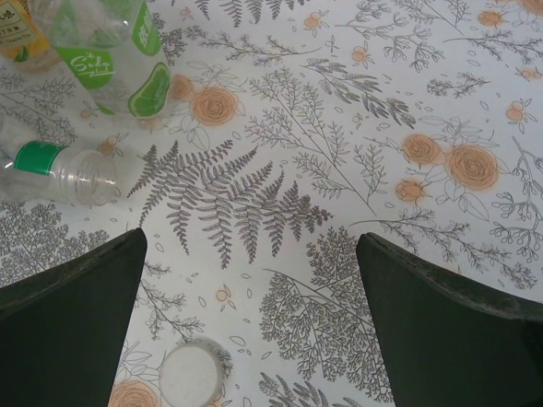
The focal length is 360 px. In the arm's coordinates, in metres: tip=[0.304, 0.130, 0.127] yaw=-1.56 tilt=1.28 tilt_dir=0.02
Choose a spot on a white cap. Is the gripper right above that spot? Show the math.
White cap: at (191, 371)
Where the gripper would land: (258, 286)
Gap right in the picture: about -0.042 m
Gap up in the picture: about -0.054 m
Picture right, in the arm's axes = (cos(yaw), sin(yaw)) = (cos(-1.56), sin(-1.56)) = (0.011, -1.000)
Picture up, in the arm's axes = (-sin(yaw), cos(yaw)) = (1.000, 0.011)
Move = gap right * picture right + gap up * picture up = -0.042 * (0.011, -1.000) + (-0.054) * (1.000, 0.011) = (-0.054, 0.041) m
Target = tip + move = (0.304, 0.130) + (-0.054, 0.041) = (0.250, 0.171) m
Length of the move = sqrt((-0.054)^2 + 0.041^2) = 0.068 m
Lined up (within 0.02 m)? 0.068 >= 0.02, so no
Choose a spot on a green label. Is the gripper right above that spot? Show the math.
Green label: at (35, 157)
Where the gripper would land: (258, 286)
Gap right in the picture: about -0.147 m
Gap up in the picture: about 0.076 m
Picture right, in the arm's axes = (cos(yaw), sin(yaw)) = (cos(-1.56), sin(-1.56)) = (0.011, -1.000)
Picture up, in the arm's axes = (-sin(yaw), cos(yaw)) = (1.000, 0.011)
Move = gap right * picture right + gap up * picture up = -0.147 * (0.011, -1.000) + 0.076 * (1.000, 0.011) = (0.074, 0.148) m
Target = tip + move = (0.304, 0.130) + (0.074, 0.148) = (0.378, 0.278) m
Length of the move = sqrt(0.074^2 + 0.148^2) = 0.165 m
Lined up (within 0.02 m)? 0.165 >= 0.02, so no
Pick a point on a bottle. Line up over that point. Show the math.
Bottle: at (92, 15)
Where the gripper would land: (258, 286)
Gap right in the picture: about -0.090 m
Gap up in the picture: about 0.131 m
Picture right, in the arm's axes = (cos(yaw), sin(yaw)) = (cos(-1.56), sin(-1.56)) = (0.011, -1.000)
Picture up, in the arm's axes = (-sin(yaw), cos(yaw)) = (1.000, 0.011)
Move = gap right * picture right + gap up * picture up = -0.090 * (0.011, -1.000) + 0.131 * (1.000, 0.011) = (0.130, 0.091) m
Target = tip + move = (0.304, 0.130) + (0.130, 0.091) = (0.434, 0.221) m
Length of the move = sqrt(0.130^2 + 0.091^2) = 0.159 m
Lined up before moving (within 0.02 m)? 0.159 >= 0.02, so no
